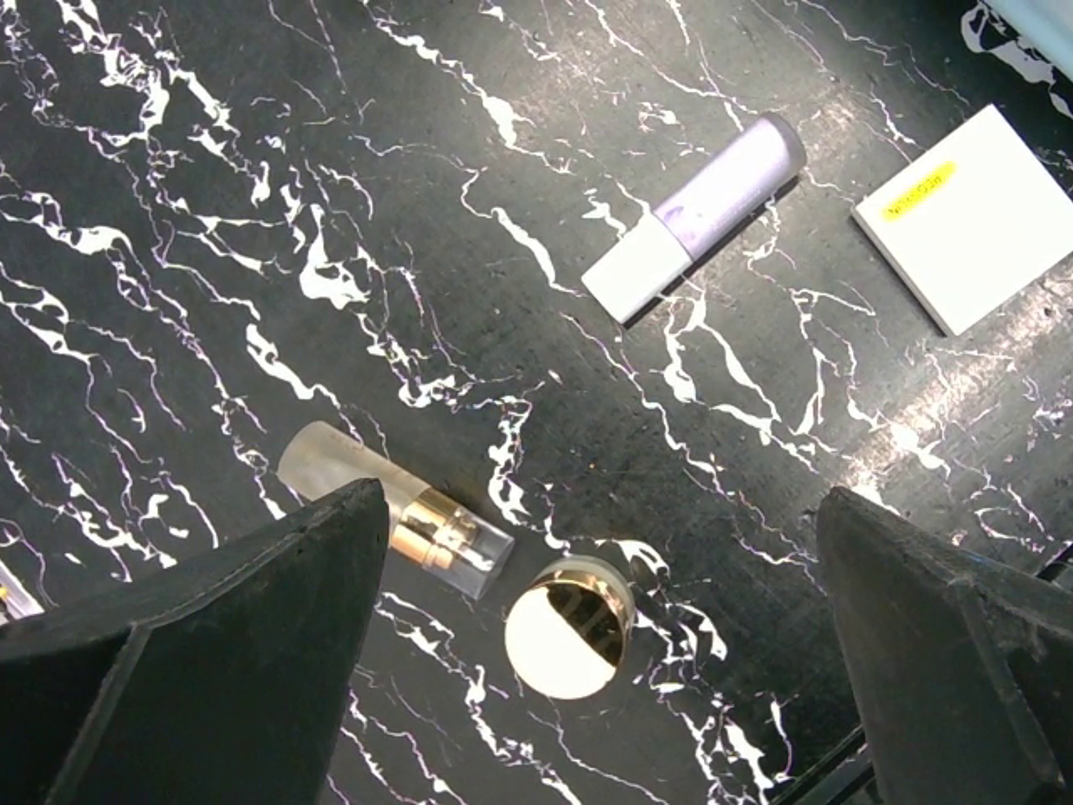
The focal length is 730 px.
Prompt: Going by the photo, to move the perfume bottle at (x=443, y=537) to where the frosted lilac tube at (x=755, y=166) is, would you go right or left?
Response: right

Prompt: Going by the picture alone, is the frosted lilac tube at (x=755, y=166) up or down from the perfume bottle at (x=443, y=537)? One word.
Response: up

Prompt: Is the width of the frosted lilac tube at (x=755, y=166) shorter than 1.2 centimetres? True or false?
Response: False.

